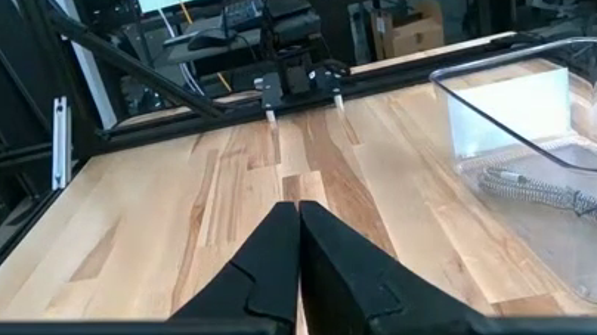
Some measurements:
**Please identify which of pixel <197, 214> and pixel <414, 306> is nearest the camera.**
pixel <414, 306>

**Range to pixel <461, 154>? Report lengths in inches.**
roughly 20.3 inches

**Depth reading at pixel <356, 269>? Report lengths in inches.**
roughly 2.9 inches

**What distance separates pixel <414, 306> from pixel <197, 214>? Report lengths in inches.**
roughly 18.4 inches

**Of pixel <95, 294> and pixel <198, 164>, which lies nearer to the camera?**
pixel <95, 294>

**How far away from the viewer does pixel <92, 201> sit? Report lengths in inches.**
roughly 23.5 inches

